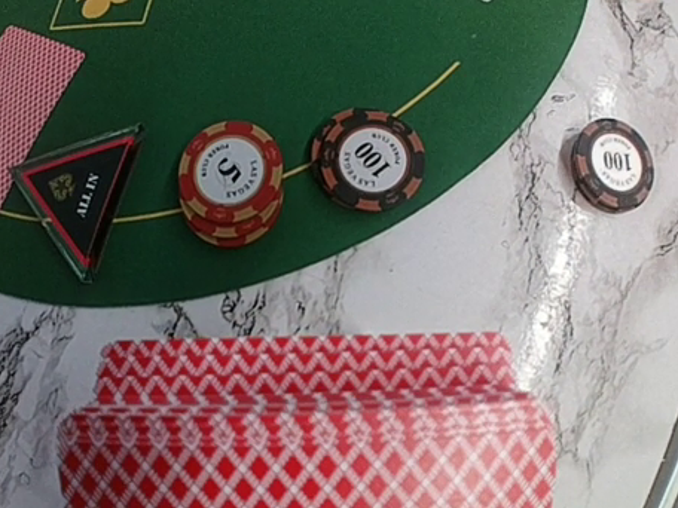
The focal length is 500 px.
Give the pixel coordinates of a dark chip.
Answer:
[369,158]

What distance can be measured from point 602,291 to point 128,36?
242 mm

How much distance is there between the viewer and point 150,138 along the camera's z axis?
0.663 feet

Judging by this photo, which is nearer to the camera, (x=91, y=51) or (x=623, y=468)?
(x=623, y=468)

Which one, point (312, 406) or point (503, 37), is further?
point (503, 37)

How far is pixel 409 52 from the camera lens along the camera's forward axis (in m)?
0.205

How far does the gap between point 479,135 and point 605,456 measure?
14.8 centimetres

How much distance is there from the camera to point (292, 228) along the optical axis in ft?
0.646

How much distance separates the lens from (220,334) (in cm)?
19.4

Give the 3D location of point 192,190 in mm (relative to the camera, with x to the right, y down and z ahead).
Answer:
(-55, -24, 182)

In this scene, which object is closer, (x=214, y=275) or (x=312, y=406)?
(x=312, y=406)

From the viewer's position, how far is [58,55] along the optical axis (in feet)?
0.684

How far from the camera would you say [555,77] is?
0.671 feet

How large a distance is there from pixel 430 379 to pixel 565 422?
157mm

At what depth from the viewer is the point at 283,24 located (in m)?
0.207

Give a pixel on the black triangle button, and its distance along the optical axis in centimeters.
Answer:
(79, 189), 19.5 centimeters

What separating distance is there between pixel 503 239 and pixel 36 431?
22.2 cm

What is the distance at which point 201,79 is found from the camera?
205 mm

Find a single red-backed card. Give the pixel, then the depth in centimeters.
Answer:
(6, 116), 20.5 centimeters

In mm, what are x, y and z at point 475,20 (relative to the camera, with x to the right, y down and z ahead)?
(62, -107, 206)
